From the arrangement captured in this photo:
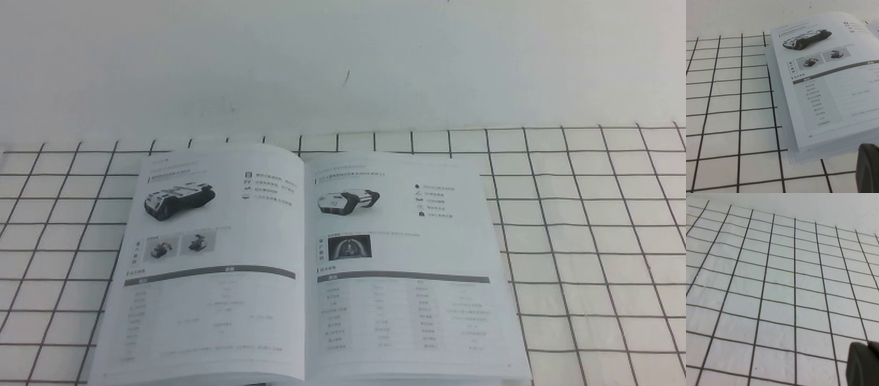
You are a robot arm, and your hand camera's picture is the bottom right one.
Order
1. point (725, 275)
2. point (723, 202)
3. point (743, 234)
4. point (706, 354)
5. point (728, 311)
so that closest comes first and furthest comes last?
point (706, 354), point (728, 311), point (725, 275), point (743, 234), point (723, 202)

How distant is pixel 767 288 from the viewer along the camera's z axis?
1.180 ft

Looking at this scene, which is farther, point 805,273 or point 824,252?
point 824,252

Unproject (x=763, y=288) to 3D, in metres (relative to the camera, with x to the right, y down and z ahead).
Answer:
(-0.028, -0.002, 0.360)

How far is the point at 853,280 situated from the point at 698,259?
0.857 ft

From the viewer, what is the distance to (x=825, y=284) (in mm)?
404

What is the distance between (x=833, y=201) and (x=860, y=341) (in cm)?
34.6

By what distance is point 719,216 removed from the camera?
1.631 feet

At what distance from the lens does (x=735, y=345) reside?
0.889ft

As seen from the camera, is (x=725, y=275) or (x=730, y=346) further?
(x=725, y=275)

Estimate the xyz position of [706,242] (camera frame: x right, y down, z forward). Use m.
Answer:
(-0.132, -0.081, 0.415)

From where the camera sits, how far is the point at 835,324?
0.338m

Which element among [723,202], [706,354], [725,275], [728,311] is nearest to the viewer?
[706,354]

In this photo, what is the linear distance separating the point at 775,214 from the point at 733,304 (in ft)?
1.049

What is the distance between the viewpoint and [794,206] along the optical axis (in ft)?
1.828

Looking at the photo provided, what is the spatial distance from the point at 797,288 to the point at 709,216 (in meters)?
0.252

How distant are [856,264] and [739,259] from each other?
0.745 feet

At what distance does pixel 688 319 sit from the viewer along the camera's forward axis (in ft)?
0.925

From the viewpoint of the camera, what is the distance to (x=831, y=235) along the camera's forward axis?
0.547m

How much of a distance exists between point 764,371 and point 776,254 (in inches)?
9.43

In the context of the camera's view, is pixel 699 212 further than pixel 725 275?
Yes

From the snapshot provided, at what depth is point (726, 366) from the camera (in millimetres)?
249

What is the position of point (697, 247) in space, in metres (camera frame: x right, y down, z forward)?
(-0.142, -0.069, 0.396)
